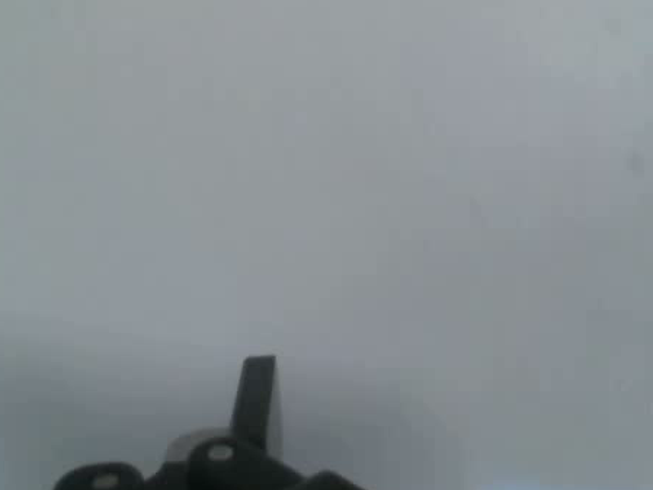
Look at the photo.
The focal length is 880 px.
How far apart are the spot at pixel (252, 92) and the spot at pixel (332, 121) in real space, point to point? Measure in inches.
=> 1.3 inches
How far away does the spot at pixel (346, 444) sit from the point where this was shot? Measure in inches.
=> 13.9 inches
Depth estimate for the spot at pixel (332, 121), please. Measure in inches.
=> 13.6 inches
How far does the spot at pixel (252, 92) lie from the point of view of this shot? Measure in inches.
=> 13.7 inches
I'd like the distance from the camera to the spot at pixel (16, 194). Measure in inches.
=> 13.8 inches
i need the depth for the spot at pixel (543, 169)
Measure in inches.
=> 13.6 inches
